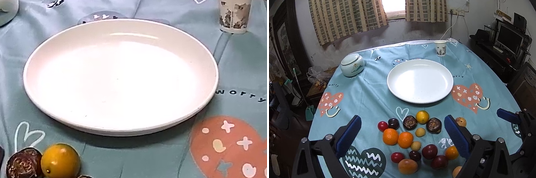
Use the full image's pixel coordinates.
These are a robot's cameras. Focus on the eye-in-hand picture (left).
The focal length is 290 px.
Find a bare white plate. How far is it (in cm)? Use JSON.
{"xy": [121, 76], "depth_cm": 39.1}
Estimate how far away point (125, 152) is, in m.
0.30
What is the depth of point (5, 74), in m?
0.41
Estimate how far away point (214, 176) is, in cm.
27.9
